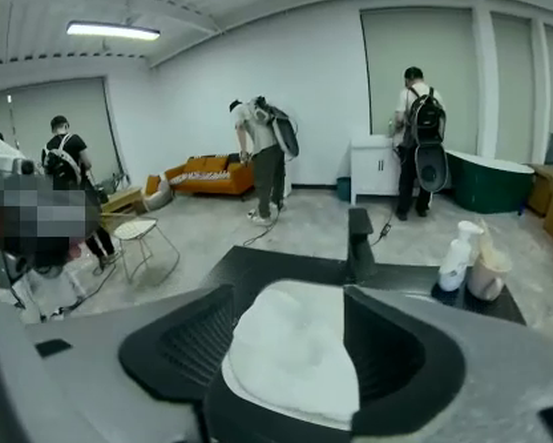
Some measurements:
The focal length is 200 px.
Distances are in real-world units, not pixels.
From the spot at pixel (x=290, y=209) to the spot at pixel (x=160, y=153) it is 334cm.
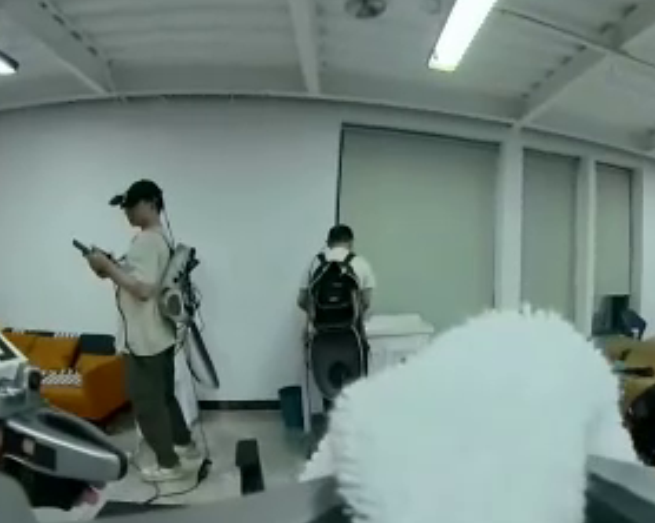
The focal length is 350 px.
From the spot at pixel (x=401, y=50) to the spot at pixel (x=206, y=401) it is 342cm.
